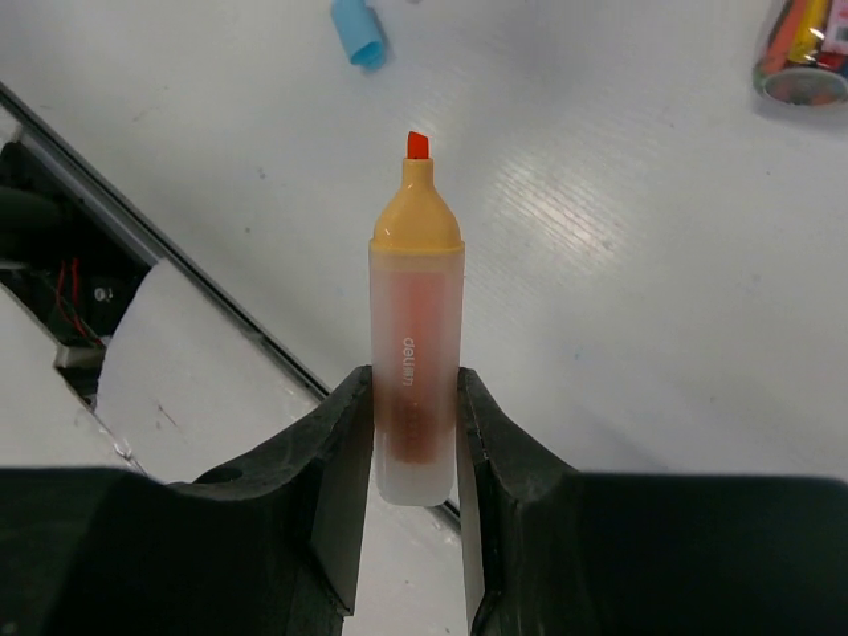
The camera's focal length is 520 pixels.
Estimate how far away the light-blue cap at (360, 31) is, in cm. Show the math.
Physical size ≈ 2.6 cm
Edges: (340, 40), (378, 25)
Size in the image = √((378 - 340)² + (40 - 25)²) = 41 px
Depth = focal length · physical size / size in the image = 520 · 2.6 / 41 = 33.0 cm
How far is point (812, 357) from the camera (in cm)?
24.1
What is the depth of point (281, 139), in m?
0.352
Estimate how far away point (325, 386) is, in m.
0.338
